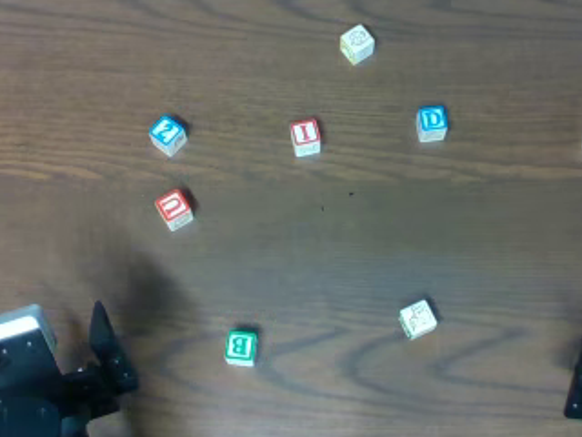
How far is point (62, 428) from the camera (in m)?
0.60
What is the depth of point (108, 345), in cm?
71.5
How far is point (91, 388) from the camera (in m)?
0.71
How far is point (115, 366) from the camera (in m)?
0.73
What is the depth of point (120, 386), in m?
0.75
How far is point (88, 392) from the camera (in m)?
0.71
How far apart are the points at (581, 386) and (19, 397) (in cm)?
47.1
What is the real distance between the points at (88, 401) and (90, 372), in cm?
3.9
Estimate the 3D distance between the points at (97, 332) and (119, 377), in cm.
4.6
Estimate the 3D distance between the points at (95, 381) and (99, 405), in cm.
3.5
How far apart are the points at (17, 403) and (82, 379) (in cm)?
9.5
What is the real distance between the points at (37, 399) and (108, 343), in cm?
11.2
